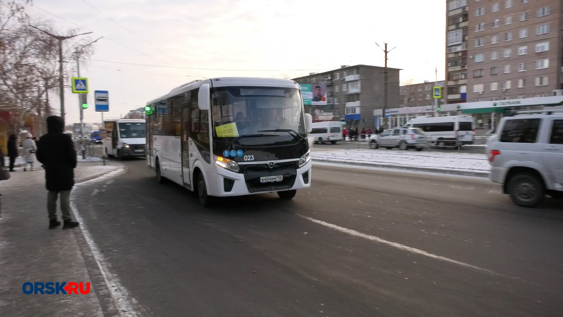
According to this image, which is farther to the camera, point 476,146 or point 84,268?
point 476,146

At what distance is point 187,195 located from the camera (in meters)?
10.5

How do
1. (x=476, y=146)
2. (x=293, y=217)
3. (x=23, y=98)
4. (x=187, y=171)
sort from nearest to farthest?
(x=293, y=217) → (x=187, y=171) → (x=23, y=98) → (x=476, y=146)

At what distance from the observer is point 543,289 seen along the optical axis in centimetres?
405

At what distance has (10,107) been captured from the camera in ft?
71.6

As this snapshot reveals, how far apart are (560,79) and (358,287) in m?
60.9

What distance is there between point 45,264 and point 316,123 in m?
39.0

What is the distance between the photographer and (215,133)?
25.1 ft

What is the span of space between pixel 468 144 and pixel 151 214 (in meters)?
28.2

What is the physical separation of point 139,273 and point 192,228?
2117 mm

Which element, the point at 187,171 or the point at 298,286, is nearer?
the point at 298,286

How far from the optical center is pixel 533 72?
53.7 metres

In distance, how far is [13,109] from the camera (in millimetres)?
22688

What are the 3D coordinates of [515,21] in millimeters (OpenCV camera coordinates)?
(34352, -20074, 55938)

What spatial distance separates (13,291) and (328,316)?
3.44 metres

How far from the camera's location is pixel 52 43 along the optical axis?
76.1ft

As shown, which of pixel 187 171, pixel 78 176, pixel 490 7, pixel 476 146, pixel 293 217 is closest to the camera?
pixel 293 217

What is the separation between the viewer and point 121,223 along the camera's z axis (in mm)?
7324

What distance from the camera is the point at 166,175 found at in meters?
11.9

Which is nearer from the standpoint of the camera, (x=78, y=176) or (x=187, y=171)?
(x=187, y=171)

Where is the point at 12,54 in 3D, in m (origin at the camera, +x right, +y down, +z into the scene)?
(-14.73, -5.69, 20.81)

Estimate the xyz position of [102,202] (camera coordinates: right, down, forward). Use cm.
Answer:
(-456, 111, 966)

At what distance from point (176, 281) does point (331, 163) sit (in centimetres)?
1643
